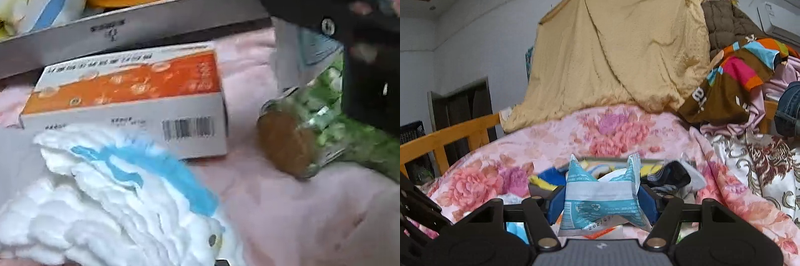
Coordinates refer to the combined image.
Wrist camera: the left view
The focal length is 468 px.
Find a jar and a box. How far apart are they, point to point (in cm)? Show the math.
Jar: pixel (297, 136), depth ≈ 27.0 cm
Box: pixel (129, 99), depth ≈ 27.3 cm
Difference across the image ≈ 10.2 cm
Depth difference = 27.3 - 27.0 = 0.3 cm
Straight-line distance = sqrt(difference across the image^2 + depth difference^2) = sqrt(10.2^2 + 0.3^2) = 10.2 cm
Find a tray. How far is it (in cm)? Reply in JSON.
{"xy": [103, 37], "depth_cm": 31.9}
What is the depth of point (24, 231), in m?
0.142
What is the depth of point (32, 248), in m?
0.142
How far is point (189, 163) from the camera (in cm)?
29.8
